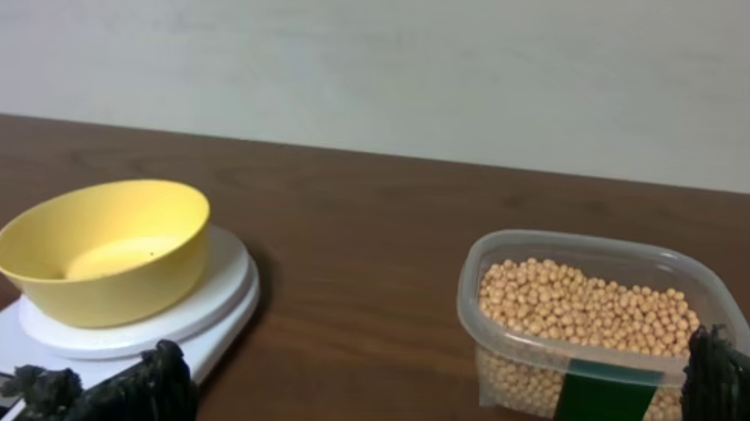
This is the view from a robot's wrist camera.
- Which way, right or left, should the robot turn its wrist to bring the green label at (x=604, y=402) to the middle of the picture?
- Right
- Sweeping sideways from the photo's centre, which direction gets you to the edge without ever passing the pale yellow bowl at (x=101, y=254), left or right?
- Right
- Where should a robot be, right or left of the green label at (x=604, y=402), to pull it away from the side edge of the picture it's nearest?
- Left
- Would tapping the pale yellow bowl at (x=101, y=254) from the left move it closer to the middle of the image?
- Yes
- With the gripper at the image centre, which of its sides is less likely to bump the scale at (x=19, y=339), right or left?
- Right
